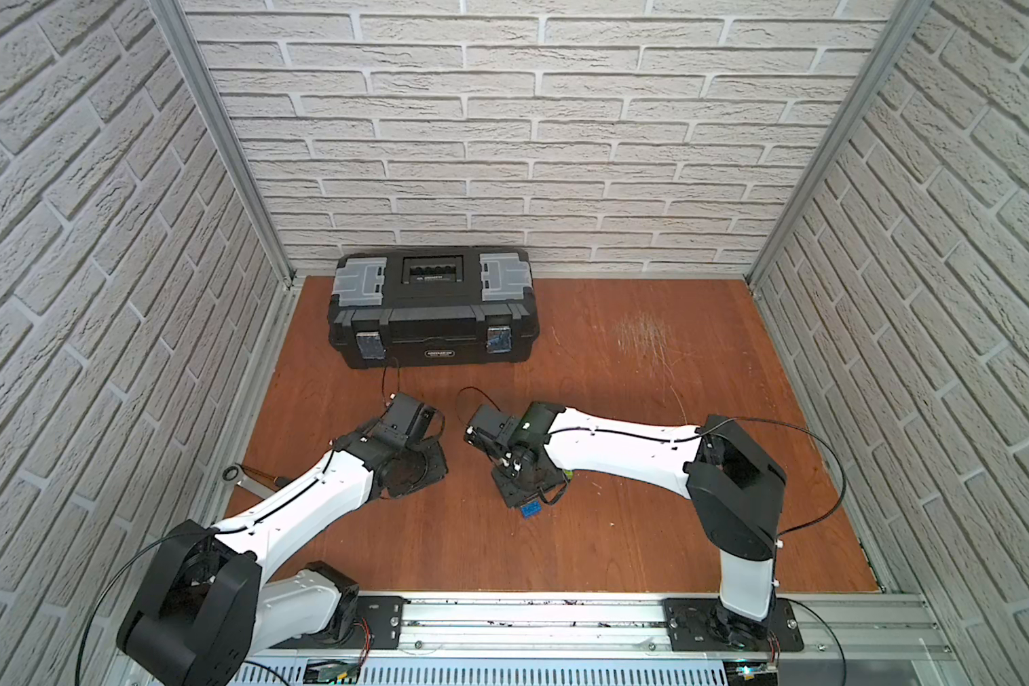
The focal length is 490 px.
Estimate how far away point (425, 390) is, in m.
1.019
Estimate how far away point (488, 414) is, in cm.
70.1
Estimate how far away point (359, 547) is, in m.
0.830
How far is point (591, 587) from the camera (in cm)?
80.2
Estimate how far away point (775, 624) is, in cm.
75.1
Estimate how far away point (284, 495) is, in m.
0.512
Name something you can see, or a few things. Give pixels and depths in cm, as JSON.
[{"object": "aluminium base rail", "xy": [434, 625], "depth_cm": 76.8}, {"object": "black plastic toolbox", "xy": [412, 308], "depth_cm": 93.4}]
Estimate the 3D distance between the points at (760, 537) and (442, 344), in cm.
64.0
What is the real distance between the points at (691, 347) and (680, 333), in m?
0.044
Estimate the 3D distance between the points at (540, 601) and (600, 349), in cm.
51.8
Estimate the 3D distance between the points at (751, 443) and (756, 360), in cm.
64.2
